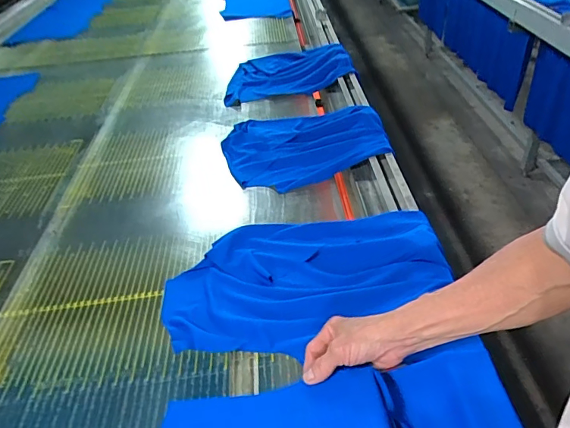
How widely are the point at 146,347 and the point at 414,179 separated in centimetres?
163.8

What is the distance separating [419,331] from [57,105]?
1.144 meters

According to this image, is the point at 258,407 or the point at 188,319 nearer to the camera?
the point at 258,407

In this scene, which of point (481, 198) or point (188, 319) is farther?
point (481, 198)

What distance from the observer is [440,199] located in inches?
74.88

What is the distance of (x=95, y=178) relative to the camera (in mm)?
920

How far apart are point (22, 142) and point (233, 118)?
53.2 cm

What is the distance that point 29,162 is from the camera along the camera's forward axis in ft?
3.237

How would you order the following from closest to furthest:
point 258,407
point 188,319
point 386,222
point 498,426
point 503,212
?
point 498,426 → point 258,407 → point 188,319 → point 386,222 → point 503,212

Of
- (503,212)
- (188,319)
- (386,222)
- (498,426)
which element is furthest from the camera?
(503,212)

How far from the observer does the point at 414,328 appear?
462 millimetres

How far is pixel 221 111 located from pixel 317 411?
81.0 cm

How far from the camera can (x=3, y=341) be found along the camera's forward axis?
636 mm

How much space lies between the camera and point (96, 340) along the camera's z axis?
0.612 metres

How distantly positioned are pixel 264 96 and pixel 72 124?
19.23 inches

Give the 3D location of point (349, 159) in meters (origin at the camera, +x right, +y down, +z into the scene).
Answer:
(0.129, -0.109, 0.854)

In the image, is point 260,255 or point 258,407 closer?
point 258,407

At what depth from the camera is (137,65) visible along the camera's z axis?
1.371 meters

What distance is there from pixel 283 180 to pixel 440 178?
140.0cm

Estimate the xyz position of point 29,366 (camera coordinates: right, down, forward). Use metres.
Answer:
(-0.336, 0.201, 0.601)

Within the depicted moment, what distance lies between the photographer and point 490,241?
1.686 metres

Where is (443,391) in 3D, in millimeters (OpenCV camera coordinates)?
(184, 205, 483)

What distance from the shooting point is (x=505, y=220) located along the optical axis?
1.758m
